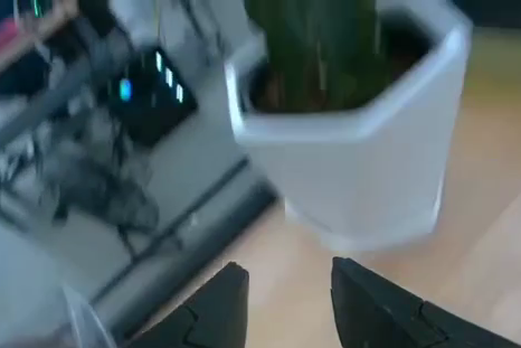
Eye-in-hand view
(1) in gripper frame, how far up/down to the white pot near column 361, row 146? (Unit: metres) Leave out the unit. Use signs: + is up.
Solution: 0.022
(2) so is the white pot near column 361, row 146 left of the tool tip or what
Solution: No
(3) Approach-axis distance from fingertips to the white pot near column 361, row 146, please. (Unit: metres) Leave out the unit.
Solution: 0.078
